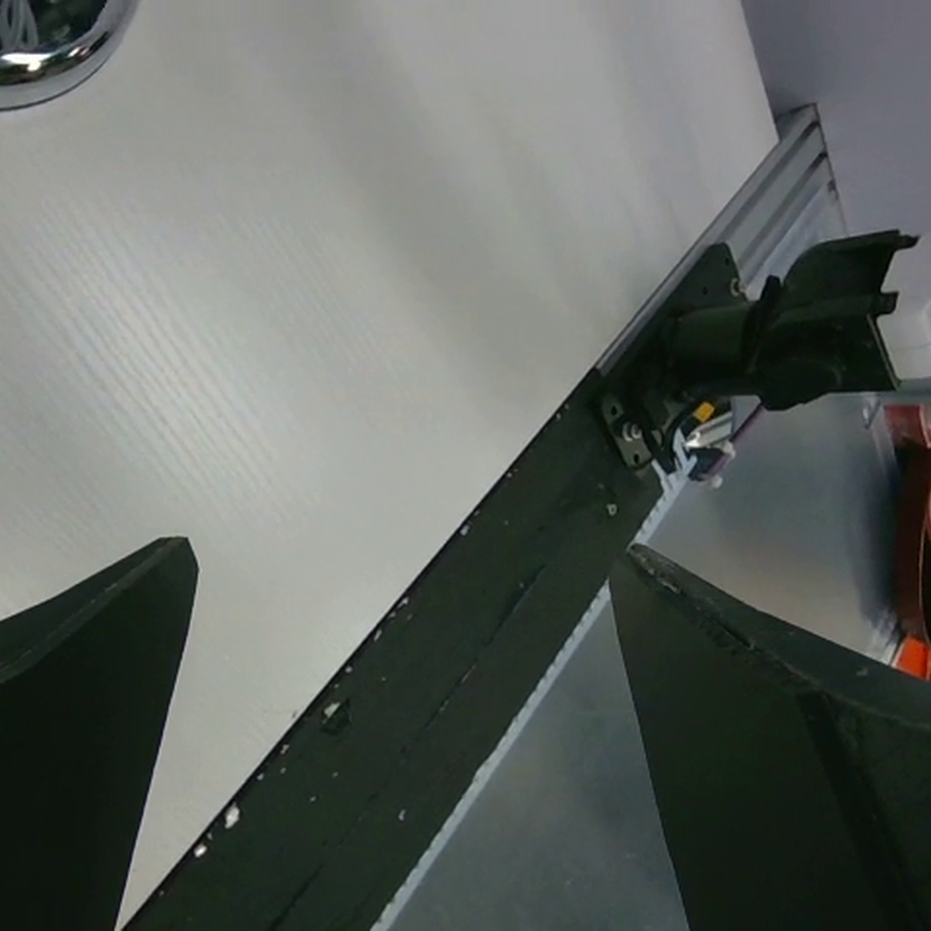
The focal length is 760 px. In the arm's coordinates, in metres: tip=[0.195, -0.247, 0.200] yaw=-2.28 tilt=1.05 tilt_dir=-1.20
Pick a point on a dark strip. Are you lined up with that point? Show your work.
Dark strip: at (342, 809)
Spot straight below the gripper: (102, 515)
Offset right in the image ~ 0.117 m
Offset up in the image ~ -0.151 m
Image right, in the arm's axes = (cos(yaw), sin(yaw)) = (cos(-2.28), sin(-2.28)) = (-0.651, -0.759)
Image up, in the arm's axes = (-sin(yaw), cos(yaw)) = (0.759, -0.651)
Move = offset right * image right + offset up * image up = 0.117 * (-0.651, -0.759) + (-0.151) * (0.759, -0.651) = (-0.191, 0.009) m
Target = tip + move = (0.195, -0.247) + (-0.191, 0.009) = (0.004, -0.238) m
Length of the move = sqrt((-0.191)**2 + 0.009**2) = 0.191 m
Lined up (within 0.02 m)? 0.191 >= 0.02, so no
